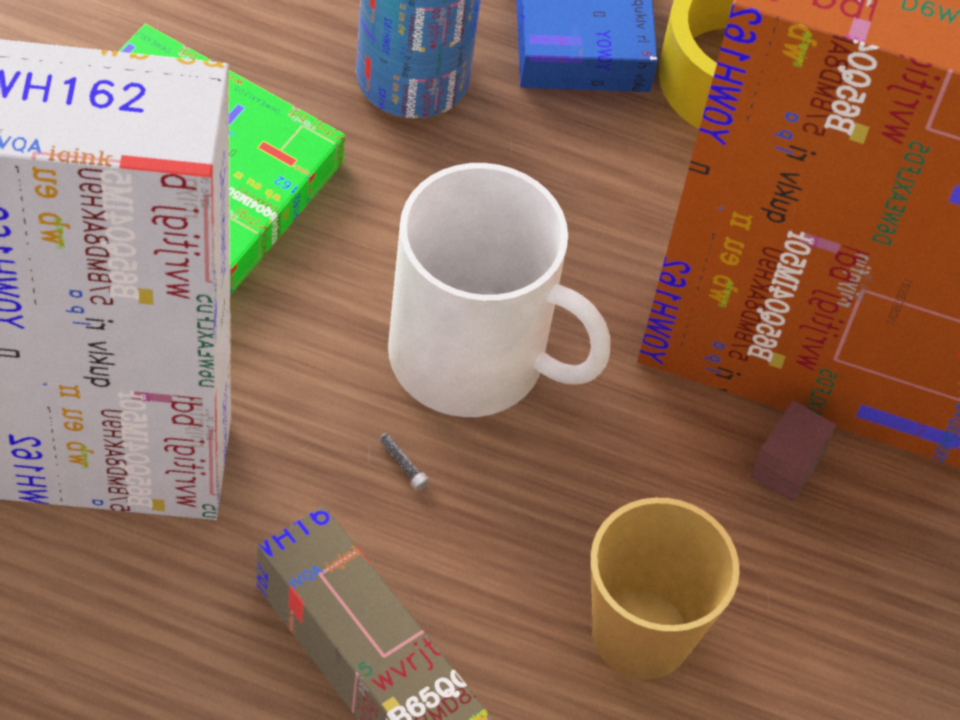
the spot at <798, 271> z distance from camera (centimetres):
115
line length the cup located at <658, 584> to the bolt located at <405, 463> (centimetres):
14
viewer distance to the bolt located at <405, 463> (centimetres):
121
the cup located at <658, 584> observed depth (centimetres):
118
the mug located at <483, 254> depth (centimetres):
125
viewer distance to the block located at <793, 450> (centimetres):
121
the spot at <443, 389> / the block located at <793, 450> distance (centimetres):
18
